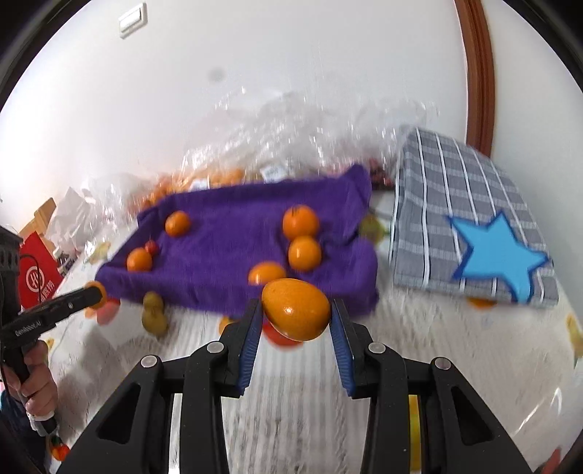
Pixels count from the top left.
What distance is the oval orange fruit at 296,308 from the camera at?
109 millimetres

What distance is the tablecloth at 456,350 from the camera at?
141 millimetres

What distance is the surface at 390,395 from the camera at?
52 millimetres

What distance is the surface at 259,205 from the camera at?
350 millimetres

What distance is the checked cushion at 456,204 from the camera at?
247 millimetres

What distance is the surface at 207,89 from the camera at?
376 millimetres

